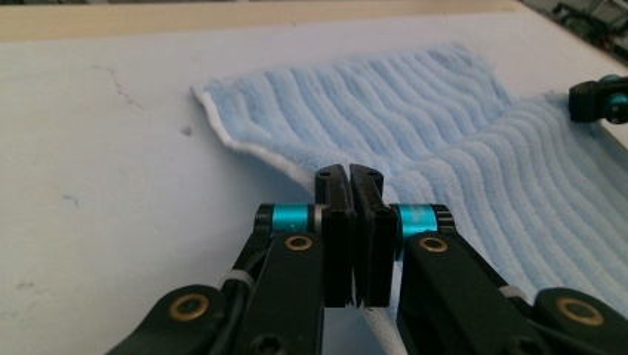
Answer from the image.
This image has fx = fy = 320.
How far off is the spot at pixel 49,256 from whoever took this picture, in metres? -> Roughly 0.115 metres from the viewpoint.
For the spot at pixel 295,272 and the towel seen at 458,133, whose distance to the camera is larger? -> The farther one is the towel seen at 458,133.
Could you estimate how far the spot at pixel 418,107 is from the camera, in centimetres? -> About 22.4 centimetres.
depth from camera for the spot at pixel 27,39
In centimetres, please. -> 18.2 centimetres.
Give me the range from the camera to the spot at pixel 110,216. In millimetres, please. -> The depth is 130 millimetres.
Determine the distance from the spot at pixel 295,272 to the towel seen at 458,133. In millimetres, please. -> Straight line: 190 millimetres.
